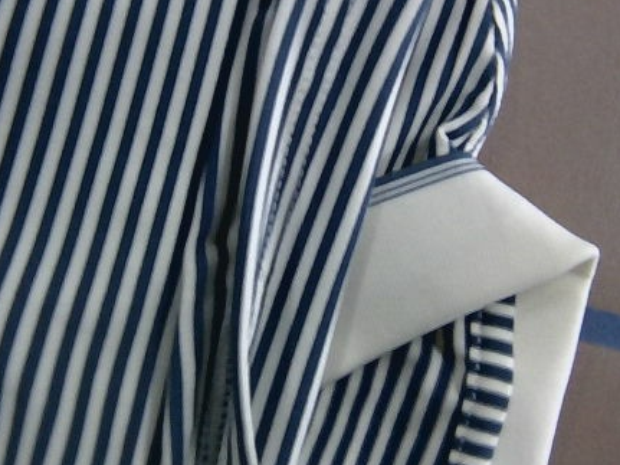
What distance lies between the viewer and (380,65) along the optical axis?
0.517ft

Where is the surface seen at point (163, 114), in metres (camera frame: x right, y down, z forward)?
(-0.034, -0.028, 0.153)

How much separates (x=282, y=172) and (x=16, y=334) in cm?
6.9

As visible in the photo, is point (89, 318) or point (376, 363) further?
point (376, 363)

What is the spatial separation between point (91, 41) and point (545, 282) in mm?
126

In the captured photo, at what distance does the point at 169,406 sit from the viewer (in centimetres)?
14.9

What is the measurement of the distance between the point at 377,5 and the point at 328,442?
106 millimetres

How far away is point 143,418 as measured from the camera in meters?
0.15

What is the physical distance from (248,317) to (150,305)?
0.074 ft

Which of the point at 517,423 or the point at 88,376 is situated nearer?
the point at 88,376

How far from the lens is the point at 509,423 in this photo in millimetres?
172

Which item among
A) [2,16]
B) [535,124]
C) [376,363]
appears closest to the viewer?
[2,16]

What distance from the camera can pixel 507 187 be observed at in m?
0.17

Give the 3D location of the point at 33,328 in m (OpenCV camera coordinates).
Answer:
(-0.060, 0.021, 0.140)

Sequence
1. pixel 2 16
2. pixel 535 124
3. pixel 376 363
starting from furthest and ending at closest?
pixel 535 124, pixel 376 363, pixel 2 16

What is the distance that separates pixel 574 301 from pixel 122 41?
12.9 centimetres

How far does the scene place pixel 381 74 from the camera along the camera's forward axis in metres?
0.16

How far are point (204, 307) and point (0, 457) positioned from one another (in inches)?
2.11

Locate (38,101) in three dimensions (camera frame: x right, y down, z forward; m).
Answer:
(-0.061, -0.029, 0.144)

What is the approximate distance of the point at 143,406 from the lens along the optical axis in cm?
14.9

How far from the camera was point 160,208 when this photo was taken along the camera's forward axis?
0.15 meters

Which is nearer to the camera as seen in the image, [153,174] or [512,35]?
[153,174]

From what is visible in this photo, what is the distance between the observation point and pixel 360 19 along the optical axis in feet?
0.52
